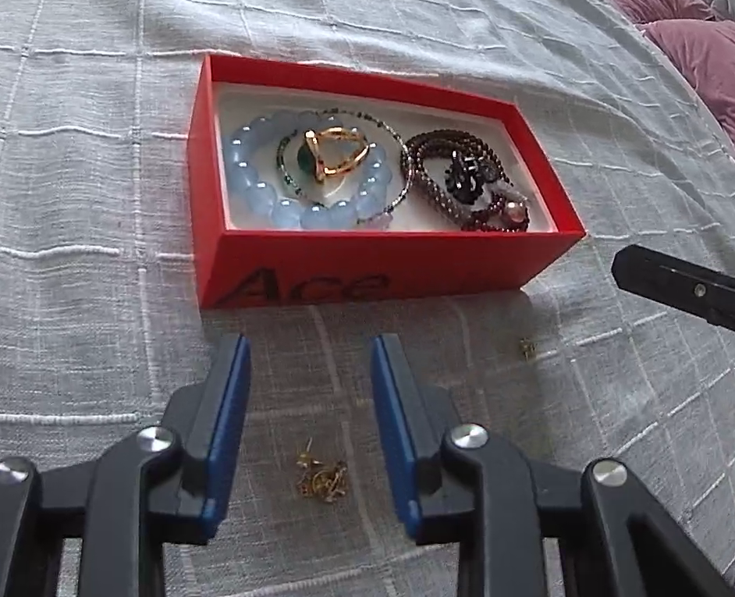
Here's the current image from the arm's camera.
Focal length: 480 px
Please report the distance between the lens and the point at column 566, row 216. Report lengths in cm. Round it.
Its depth is about 23 centimeters.
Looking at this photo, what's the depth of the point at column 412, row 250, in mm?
It's roughly 183 millimeters from the lens.
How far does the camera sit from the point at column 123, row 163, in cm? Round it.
I'd say 20 centimeters.
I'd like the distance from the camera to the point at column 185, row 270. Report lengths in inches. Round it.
About 8 inches from the camera.
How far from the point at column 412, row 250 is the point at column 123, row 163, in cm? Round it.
They're about 14 centimeters apart.
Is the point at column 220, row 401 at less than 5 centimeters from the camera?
No.
